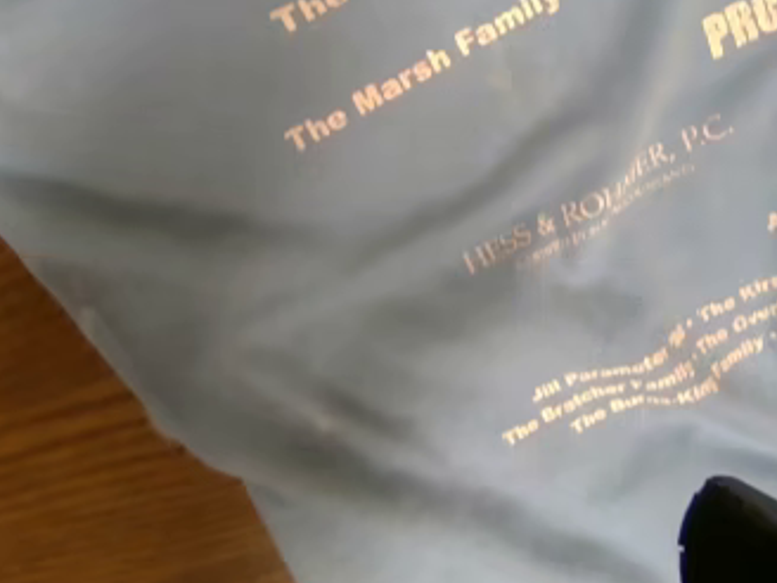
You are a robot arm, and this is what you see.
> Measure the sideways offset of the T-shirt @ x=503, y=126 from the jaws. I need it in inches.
2.1 to the right
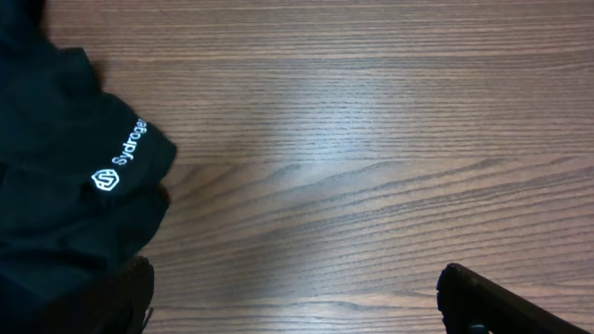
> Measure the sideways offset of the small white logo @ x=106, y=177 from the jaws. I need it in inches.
5.4 to the left
